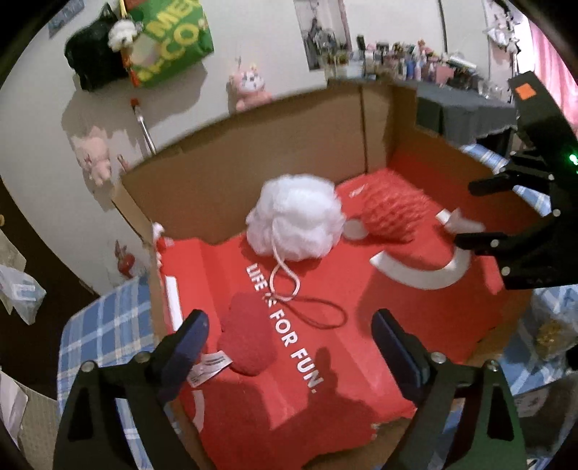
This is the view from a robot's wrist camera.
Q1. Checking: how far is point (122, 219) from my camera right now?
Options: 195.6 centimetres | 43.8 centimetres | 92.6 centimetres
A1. 92.6 centimetres

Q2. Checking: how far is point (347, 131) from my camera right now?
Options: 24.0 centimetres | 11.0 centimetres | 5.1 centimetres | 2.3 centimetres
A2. 24.0 centimetres

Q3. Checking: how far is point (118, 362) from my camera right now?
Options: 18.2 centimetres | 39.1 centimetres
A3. 18.2 centimetres

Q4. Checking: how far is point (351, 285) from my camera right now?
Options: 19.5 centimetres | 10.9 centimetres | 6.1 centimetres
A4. 19.5 centimetres

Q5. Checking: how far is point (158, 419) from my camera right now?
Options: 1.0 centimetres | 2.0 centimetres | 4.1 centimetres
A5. 4.1 centimetres

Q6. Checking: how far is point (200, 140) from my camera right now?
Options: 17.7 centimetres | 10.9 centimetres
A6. 17.7 centimetres

